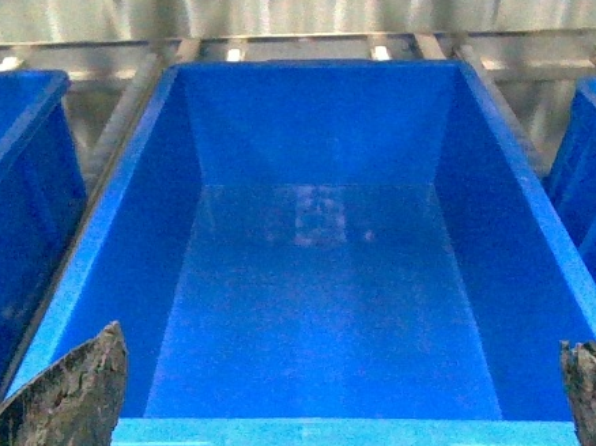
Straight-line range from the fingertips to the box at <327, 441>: 0.20 metres.
